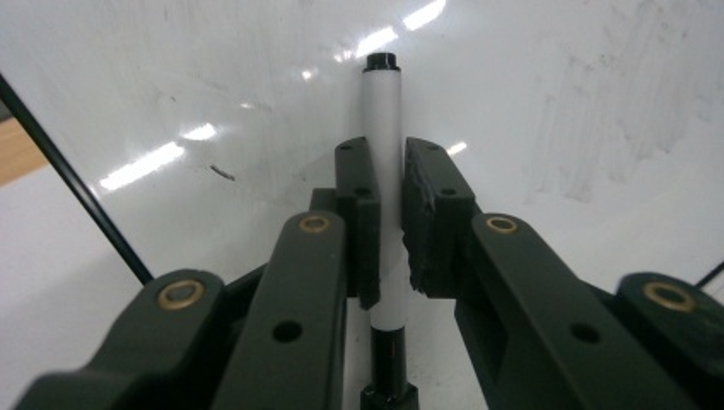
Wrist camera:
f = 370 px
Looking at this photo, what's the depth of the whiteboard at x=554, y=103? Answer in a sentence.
It's about 126 mm away.
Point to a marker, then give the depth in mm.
x=388, y=128, 96 mm
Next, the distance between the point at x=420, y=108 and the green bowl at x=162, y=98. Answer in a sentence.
No green bowl in view, so I can't say.
